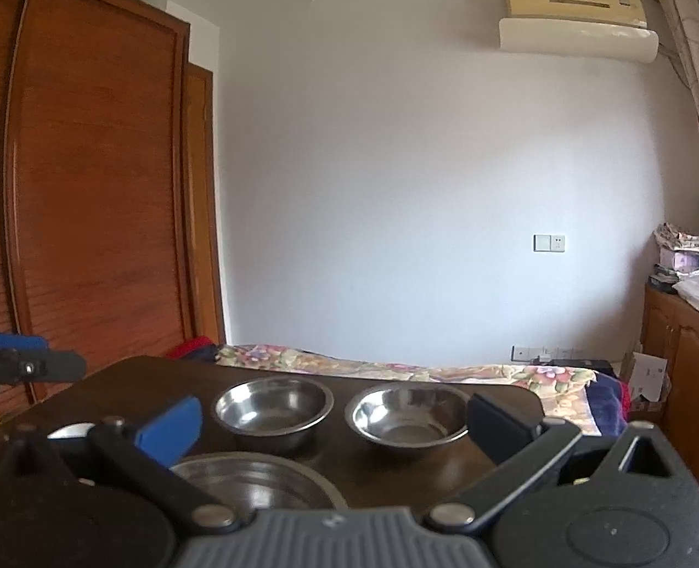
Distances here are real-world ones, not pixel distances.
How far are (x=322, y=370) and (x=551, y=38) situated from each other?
1.804 metres

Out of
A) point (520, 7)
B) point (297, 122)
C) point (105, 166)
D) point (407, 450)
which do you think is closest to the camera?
point (407, 450)

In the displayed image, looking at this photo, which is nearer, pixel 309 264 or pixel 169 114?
pixel 169 114

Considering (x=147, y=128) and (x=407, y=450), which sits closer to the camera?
(x=407, y=450)

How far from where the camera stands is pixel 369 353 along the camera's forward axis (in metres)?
2.227

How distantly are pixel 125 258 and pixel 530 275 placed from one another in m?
1.739

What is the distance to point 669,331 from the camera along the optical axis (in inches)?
53.40

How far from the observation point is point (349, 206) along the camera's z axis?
2.125m

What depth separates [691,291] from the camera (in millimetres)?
1185

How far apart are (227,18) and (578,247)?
2431mm

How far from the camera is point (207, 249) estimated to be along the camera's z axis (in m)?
2.244

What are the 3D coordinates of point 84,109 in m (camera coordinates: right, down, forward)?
(-0.753, -0.516, 0.915)

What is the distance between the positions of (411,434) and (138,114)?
1.266m

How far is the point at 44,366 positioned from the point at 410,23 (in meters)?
2.236

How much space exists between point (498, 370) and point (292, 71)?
74.56 inches

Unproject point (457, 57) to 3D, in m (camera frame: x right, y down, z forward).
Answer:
(0.549, -1.150, 1.791)

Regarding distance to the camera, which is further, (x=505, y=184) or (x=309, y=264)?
(x=309, y=264)

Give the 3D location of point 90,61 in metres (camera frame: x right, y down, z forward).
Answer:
(-0.756, -0.676, 0.895)

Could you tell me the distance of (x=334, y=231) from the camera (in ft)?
7.143

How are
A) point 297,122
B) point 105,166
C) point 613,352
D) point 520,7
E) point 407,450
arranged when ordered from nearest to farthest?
point 407,450 < point 105,166 < point 520,7 < point 613,352 < point 297,122

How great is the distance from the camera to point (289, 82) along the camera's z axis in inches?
83.21

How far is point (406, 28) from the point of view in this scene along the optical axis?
1843mm

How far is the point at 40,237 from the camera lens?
816 millimetres
